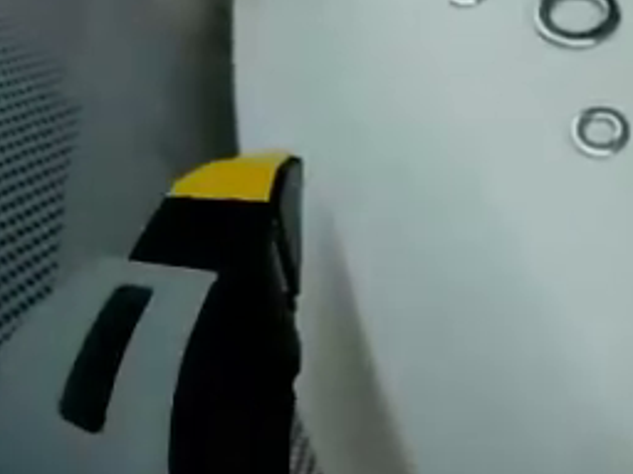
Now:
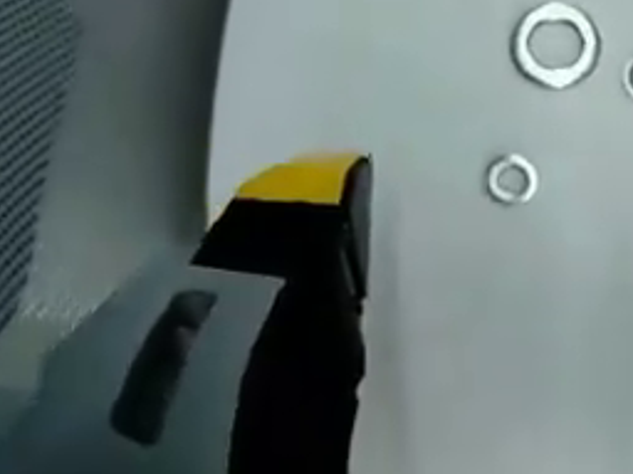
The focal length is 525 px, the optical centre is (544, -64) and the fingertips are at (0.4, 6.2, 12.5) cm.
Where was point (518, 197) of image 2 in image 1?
[610, 147]
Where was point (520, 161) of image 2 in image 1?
[597, 110]
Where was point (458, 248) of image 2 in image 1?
[561, 210]
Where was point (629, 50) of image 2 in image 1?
out of view
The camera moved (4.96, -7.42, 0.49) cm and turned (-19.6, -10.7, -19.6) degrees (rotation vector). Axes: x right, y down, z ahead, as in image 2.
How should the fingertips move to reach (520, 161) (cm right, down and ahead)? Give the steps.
Same point in image 1: (597, 110)
Lens distortion: large, but it has little effect on this depth
Without the rotation = (597, 110) rotated by (19.6, 10.7, 19.6) degrees = (662, -47)
Disparity in y = -47 - 161 = -208 px
Pixels from centre = -47 - (-64) = 17 px
Depth = (focal length · move down - pixels from centre · move ahead) / disparity = (525 · (-7.42) - 17 · 0.49) / (-208) = (-3895.5 - 8.33) / (-208) = -3903.83 / (-208) = 18.8 cm
Right of the camera ≈ -0.9 cm
Down from the camera ≈ 8.6 cm
Offset = (right, down, depth) - fingertips = (-0.9, 8.6, 18.8) - (0.4, 6.2, 12.5) = (-1.3, 2.4, 6.3) cm
Between the fingers? no
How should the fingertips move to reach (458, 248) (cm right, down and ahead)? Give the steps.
Same point in image 1: (561, 210)
Lens distortion: too large to triangulate
Estimated depth ≈ 16.0 cm
Right of the camera ≈ -3.0 cm
Down from the camera ≈ 11.0 cm
Offset = (right, down, depth) - fingertips = (-3.0, 11.0, 16.0) - (0.4, 6.2, 12.5) = (-3.4, 4.8, 3.5) cm
Between the fingers? no
